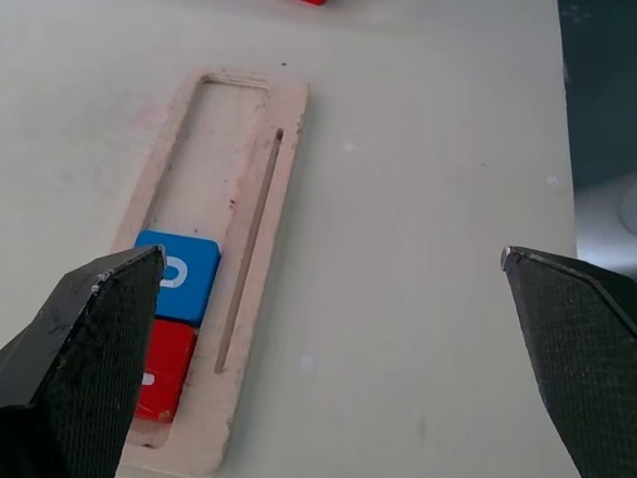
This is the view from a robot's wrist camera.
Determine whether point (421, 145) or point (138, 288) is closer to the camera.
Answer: Point (138, 288)
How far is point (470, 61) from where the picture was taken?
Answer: ~24.8 cm
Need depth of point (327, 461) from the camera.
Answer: ~15.8 cm
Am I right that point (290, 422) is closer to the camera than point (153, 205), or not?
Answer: Yes
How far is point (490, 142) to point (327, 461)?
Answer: ~15.0 cm
